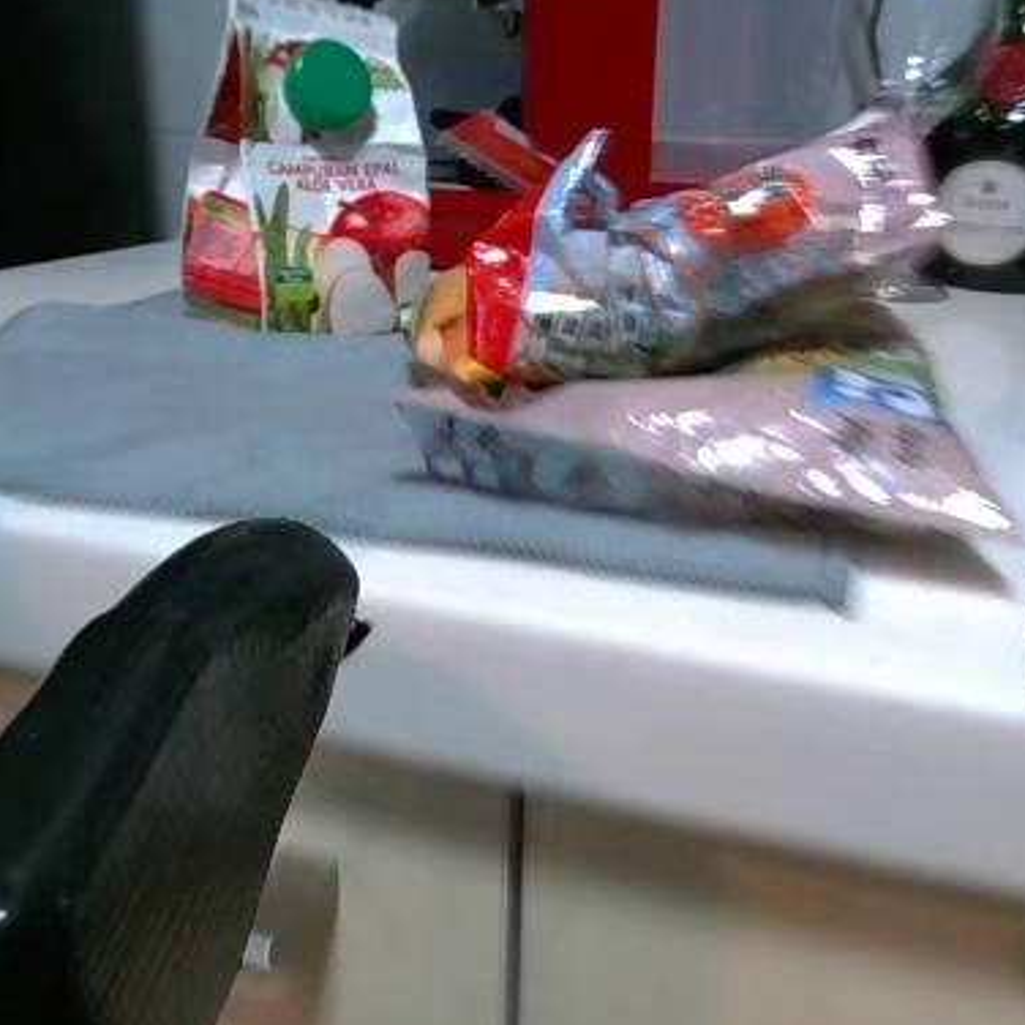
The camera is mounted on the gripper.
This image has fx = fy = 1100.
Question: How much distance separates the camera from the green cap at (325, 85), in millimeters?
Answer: Its depth is about 401 millimeters.

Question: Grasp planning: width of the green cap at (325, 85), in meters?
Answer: Approximately 0.031 meters.

